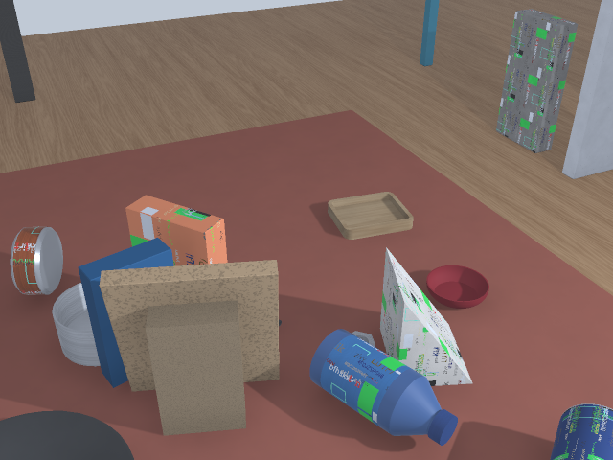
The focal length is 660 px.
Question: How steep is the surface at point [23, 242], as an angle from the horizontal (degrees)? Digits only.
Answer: 24

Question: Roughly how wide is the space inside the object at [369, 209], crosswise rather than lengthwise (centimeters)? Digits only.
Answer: 7.9

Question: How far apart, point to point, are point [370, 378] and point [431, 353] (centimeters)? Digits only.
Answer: 8.3

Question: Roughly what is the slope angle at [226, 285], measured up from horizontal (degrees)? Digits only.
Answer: 77

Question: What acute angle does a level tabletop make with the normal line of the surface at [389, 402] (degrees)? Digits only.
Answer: 38

